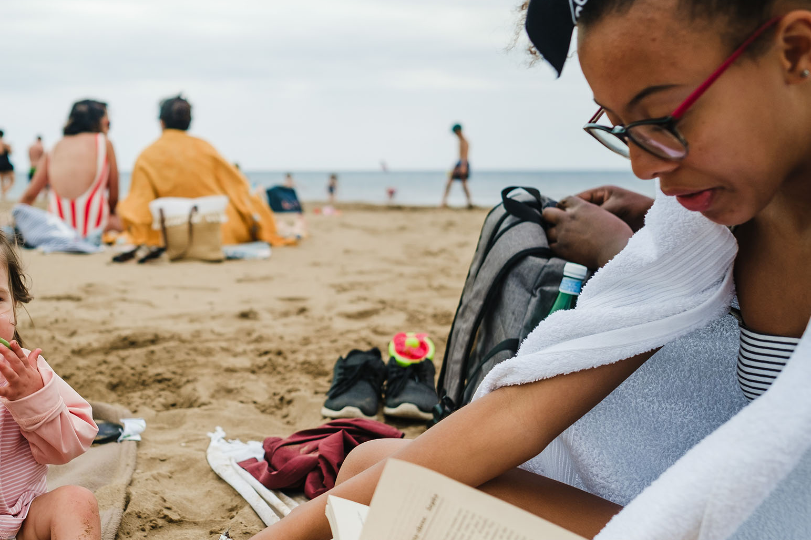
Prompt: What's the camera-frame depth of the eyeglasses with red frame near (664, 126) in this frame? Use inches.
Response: 21.2

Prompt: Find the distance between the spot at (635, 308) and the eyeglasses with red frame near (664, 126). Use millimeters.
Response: 132

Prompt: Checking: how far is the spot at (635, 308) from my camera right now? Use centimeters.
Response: 61.1

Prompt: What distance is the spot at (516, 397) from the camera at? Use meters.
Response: 0.620

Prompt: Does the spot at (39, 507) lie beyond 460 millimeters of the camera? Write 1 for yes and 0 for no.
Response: 1

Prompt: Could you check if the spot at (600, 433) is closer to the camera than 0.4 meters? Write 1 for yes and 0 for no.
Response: 0

